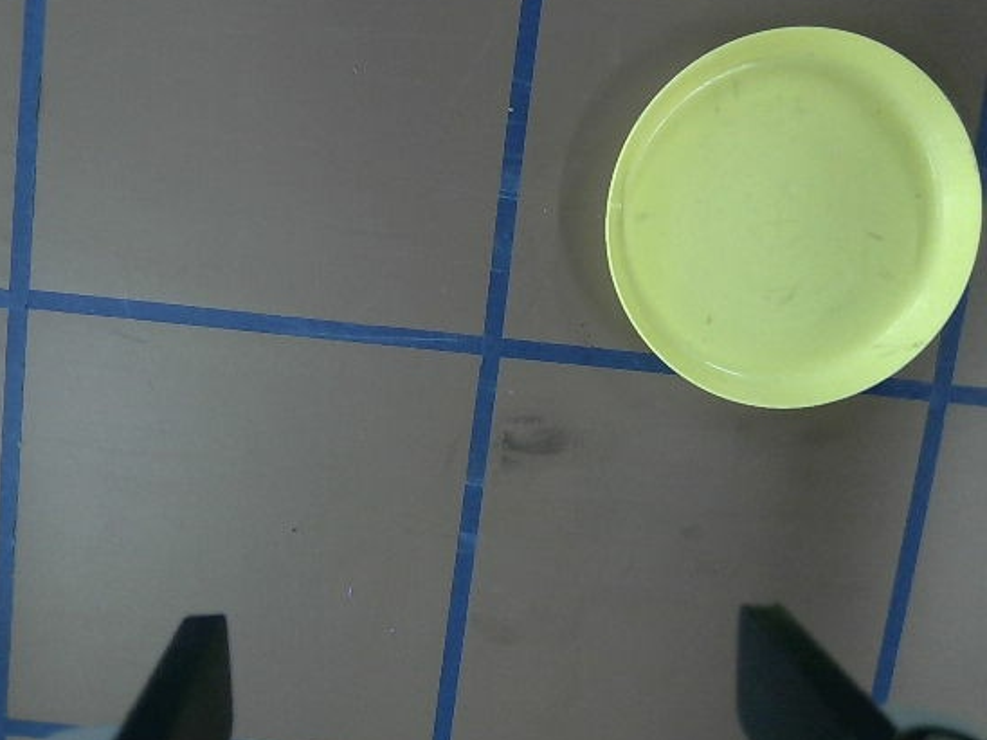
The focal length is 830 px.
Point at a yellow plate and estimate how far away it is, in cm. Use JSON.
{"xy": [793, 202], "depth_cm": 41.9}
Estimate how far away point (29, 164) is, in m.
0.417
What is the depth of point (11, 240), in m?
0.422
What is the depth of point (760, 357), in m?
0.427
